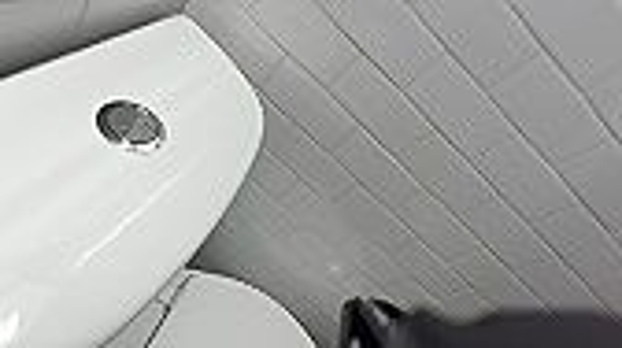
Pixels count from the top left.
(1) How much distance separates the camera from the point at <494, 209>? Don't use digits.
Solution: Fifty-two centimetres
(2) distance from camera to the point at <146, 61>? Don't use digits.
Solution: Thirty-five centimetres
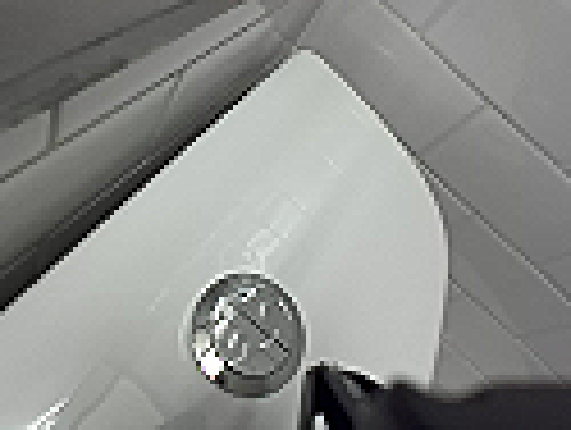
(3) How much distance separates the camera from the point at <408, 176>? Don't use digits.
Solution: Thirty-four centimetres
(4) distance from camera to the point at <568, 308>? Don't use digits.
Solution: Forty centimetres
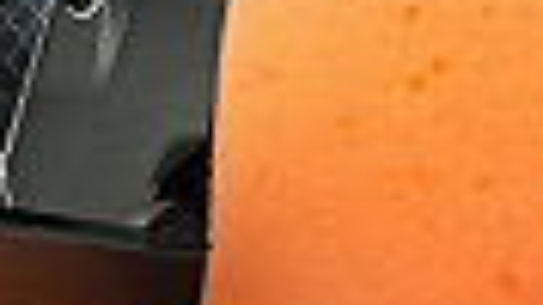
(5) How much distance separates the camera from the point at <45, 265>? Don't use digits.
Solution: Sixteen centimetres
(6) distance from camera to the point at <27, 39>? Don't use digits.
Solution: One hundred four centimetres
